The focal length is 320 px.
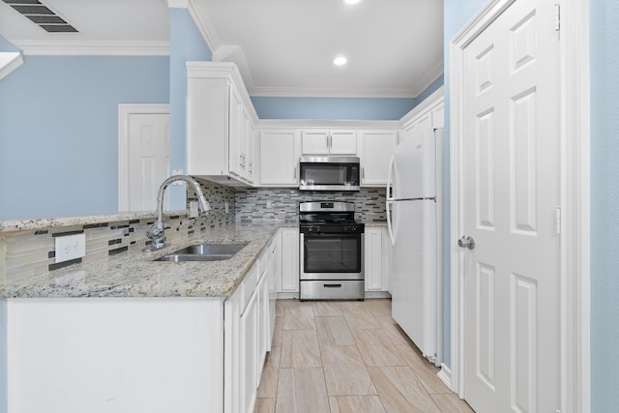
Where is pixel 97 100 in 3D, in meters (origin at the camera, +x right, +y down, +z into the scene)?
(-2.06, -1.03, 3.08)

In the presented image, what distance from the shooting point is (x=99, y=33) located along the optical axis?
2889 mm

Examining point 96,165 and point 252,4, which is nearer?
point 252,4

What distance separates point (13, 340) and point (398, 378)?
1935 millimetres

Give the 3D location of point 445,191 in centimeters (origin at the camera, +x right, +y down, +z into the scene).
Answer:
(85, -9, 199)

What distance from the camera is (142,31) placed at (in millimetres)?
2844

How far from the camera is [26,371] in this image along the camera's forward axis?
0.90 m

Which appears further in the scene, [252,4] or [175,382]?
[252,4]

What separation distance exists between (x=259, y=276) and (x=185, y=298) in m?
0.85

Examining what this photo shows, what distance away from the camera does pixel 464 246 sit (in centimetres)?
173

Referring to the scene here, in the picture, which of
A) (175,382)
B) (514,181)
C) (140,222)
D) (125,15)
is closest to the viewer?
(175,382)

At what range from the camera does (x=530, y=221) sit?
4.20 ft

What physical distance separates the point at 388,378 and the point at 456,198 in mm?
1202

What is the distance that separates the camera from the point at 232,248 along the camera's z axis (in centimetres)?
205

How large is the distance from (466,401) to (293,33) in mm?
3031

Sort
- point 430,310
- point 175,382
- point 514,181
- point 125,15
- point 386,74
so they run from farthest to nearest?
1. point 386,74
2. point 125,15
3. point 430,310
4. point 514,181
5. point 175,382

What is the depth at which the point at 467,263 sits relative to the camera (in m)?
1.75

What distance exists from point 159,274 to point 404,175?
2.01 meters

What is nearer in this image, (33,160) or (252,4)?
(252,4)

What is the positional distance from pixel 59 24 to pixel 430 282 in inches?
147

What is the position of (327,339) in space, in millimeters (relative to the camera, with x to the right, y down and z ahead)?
(146, 1092, 2604)

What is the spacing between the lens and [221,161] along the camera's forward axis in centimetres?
244

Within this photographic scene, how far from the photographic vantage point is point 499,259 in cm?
148
